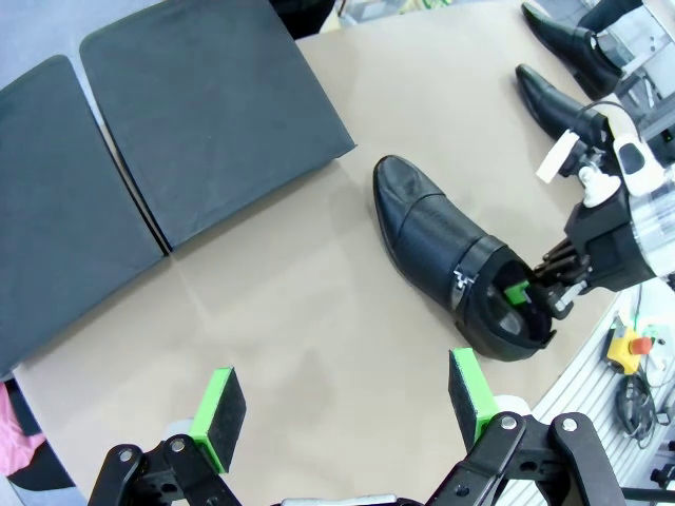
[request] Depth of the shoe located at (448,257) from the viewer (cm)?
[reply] around 38.1 cm
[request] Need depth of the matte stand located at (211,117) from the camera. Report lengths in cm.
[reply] around 33.7 cm
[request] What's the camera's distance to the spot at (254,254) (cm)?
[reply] around 40.1 cm
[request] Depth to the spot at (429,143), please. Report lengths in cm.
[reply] around 49.2 cm
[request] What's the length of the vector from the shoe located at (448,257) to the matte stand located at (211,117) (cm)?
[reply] around 27.4 cm
